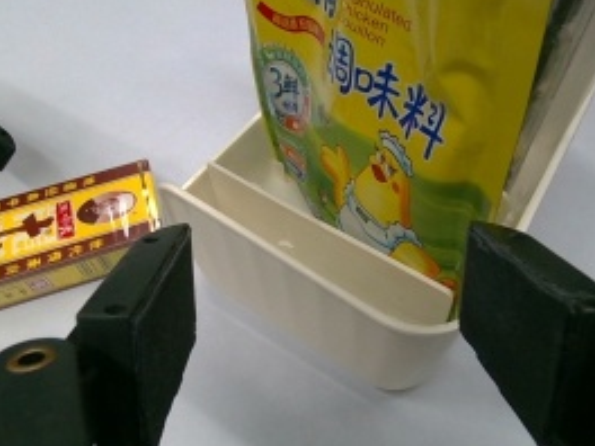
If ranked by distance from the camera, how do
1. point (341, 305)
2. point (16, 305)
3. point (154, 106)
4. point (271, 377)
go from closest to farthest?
point (341, 305)
point (271, 377)
point (16, 305)
point (154, 106)

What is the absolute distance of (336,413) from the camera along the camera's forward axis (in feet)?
0.728

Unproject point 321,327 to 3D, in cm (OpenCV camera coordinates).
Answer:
(0.9, 4.1, 19.4)

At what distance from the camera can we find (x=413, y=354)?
16.4cm

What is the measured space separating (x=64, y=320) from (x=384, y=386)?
0.167m

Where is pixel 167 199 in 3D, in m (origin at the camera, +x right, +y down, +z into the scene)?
(-0.051, -0.009, 0.193)

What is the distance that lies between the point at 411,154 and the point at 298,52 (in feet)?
0.238

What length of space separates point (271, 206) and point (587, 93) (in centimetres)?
14.4

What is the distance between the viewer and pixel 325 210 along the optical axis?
0.741 ft

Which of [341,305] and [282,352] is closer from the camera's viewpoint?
[341,305]

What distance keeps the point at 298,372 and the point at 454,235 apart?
11.1 cm

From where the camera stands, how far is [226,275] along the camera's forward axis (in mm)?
223

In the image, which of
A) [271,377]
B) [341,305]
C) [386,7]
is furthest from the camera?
[271,377]

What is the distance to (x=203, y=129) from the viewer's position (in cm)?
33.9

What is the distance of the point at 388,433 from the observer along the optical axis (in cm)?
21.6

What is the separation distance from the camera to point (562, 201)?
0.952ft

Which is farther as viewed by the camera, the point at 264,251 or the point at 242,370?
the point at 242,370

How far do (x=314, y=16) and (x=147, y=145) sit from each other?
0.626 feet

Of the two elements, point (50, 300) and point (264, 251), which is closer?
point (264, 251)

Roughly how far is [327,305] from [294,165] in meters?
0.097

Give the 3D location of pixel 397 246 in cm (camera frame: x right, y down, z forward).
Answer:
(3.8, 0.9, 18.6)

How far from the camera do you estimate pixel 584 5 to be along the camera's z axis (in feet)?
0.532

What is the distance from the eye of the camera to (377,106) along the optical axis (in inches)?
6.20
